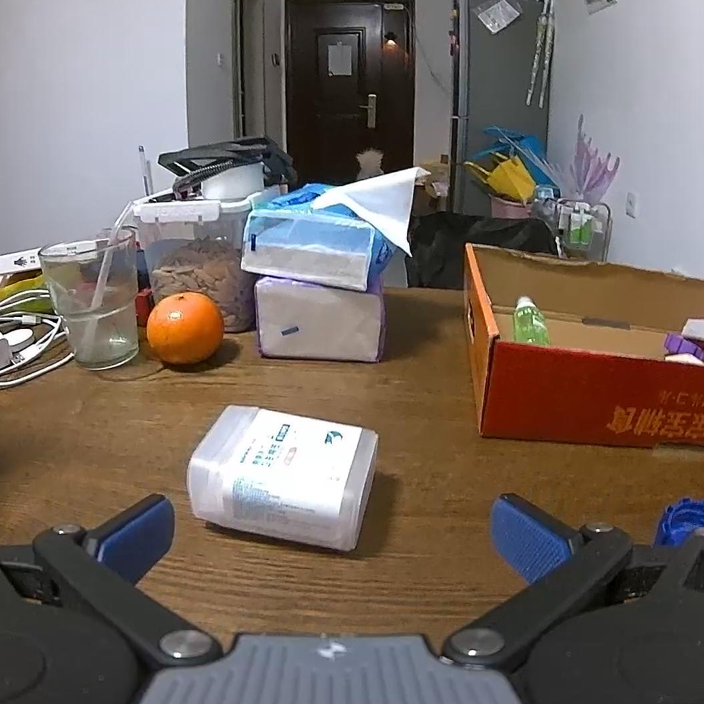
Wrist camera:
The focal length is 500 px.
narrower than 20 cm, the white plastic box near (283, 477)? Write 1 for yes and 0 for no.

1

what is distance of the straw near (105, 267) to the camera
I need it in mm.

That's 371 mm.

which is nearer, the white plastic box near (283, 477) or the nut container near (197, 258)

I'd say the white plastic box.

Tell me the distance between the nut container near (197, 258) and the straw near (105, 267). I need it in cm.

Roughly 8.5 cm.

